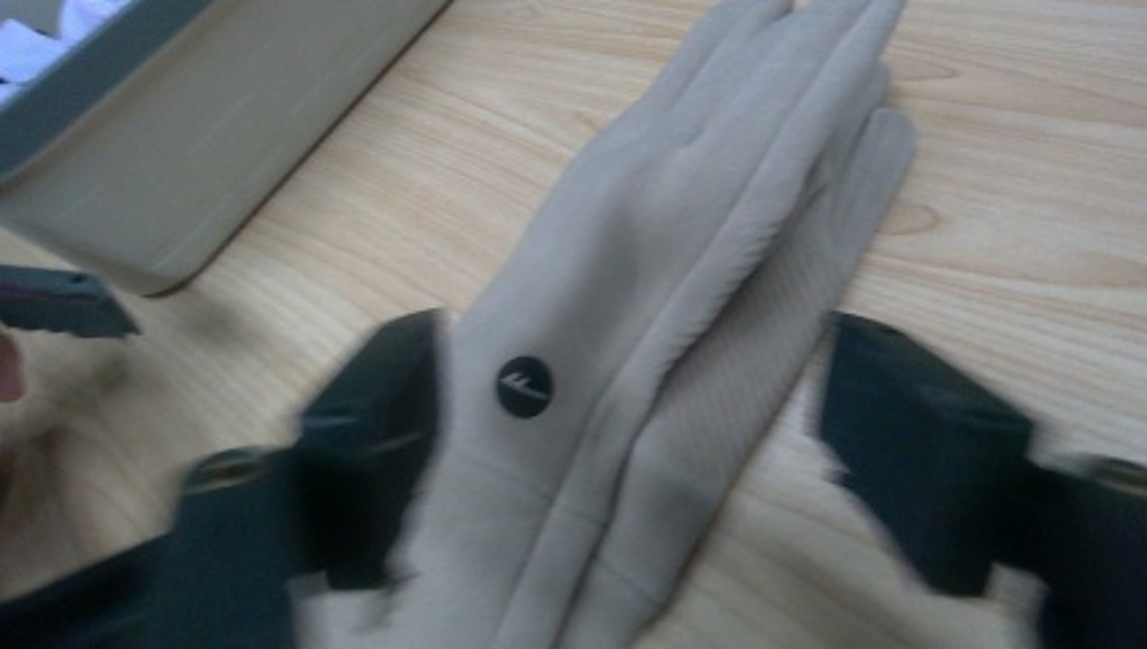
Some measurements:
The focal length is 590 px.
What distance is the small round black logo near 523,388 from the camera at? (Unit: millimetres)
145 mm
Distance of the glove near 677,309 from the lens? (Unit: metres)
0.156 m
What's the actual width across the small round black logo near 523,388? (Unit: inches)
0.5 in
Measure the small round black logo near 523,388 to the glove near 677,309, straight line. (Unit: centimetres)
4.6 cm
